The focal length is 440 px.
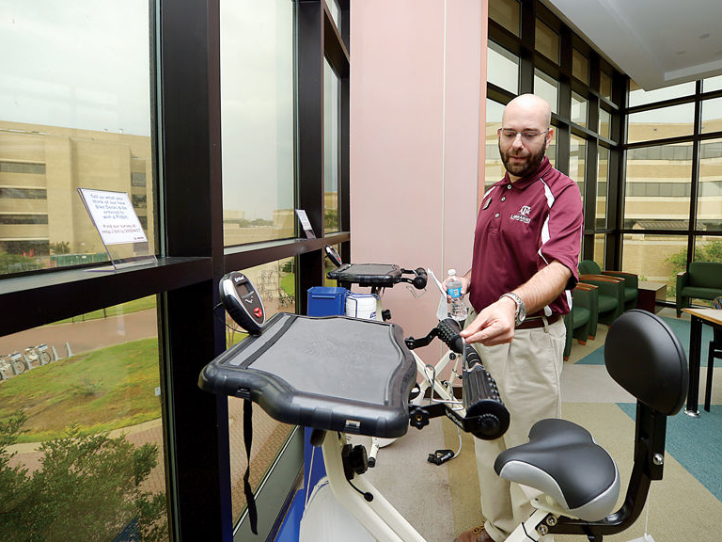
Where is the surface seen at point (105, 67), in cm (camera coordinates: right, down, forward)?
(-57, -46, 100)

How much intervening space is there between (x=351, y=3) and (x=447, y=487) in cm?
328

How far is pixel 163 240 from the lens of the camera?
120cm

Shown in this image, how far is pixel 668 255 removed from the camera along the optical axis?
763 cm

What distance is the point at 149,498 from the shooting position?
3.95 feet

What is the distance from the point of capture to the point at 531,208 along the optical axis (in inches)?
66.4

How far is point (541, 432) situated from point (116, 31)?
151 centimetres

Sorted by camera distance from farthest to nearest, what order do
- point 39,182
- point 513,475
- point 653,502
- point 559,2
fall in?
point 559,2, point 653,502, point 513,475, point 39,182

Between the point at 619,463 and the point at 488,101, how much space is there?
13.3ft

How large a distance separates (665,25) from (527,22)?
1.71 meters

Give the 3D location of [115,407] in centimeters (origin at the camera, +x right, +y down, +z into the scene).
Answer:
(-59, 33, 106)

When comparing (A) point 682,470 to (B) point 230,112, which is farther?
(A) point 682,470

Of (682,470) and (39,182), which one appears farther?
(682,470)

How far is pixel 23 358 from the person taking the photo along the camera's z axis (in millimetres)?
802

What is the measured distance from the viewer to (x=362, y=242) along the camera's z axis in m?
3.36

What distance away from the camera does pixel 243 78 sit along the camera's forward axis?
1.79m

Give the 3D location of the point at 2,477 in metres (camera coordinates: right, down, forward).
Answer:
(-0.63, 0.36, 0.78)

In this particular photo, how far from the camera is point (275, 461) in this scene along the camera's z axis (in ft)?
7.34

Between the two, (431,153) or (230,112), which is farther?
(431,153)

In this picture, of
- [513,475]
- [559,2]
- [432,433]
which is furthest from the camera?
[559,2]

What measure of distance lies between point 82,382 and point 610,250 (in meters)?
9.05

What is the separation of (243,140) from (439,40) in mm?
2056

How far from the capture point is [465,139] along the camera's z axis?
318 centimetres
